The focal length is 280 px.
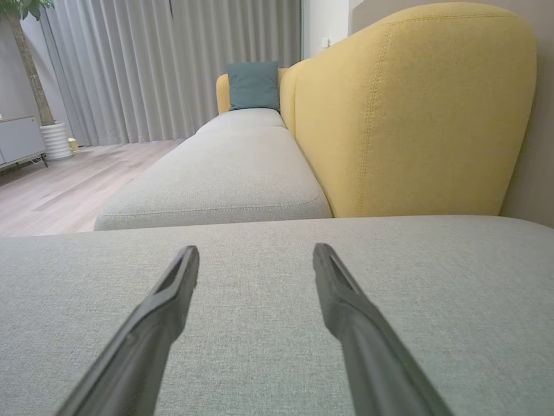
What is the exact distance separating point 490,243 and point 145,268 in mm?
419

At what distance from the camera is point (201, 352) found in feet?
0.689

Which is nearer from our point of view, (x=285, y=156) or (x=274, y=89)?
(x=285, y=156)

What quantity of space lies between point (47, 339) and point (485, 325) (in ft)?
1.230

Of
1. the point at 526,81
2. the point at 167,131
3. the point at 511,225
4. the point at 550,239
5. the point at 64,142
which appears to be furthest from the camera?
the point at 167,131

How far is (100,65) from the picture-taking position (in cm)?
327.4

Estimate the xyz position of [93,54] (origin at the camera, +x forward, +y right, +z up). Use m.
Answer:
(3.226, -2.136, 1.797)

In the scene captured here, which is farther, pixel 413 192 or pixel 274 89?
pixel 274 89

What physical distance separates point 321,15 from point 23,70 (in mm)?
2999

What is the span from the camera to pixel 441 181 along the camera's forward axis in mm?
542

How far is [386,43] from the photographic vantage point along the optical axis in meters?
0.490

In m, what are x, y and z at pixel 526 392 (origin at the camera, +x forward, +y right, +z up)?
(0.184, 0.165, -0.121)

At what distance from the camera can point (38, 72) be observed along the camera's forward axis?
9.663 feet

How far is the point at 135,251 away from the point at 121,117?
3.812 meters

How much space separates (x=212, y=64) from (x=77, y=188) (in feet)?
7.273

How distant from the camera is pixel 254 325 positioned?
0.770 feet

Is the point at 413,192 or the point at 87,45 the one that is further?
the point at 87,45

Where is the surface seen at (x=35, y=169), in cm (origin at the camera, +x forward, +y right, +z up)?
(261.8, -239.0, 39.6)

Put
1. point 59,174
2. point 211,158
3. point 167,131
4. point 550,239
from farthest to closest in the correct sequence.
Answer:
point 167,131
point 59,174
point 211,158
point 550,239

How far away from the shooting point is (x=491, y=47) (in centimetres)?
46.9

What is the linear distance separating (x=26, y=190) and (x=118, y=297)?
239.9 centimetres

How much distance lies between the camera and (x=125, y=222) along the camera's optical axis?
60.1cm

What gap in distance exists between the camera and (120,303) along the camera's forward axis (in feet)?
0.858
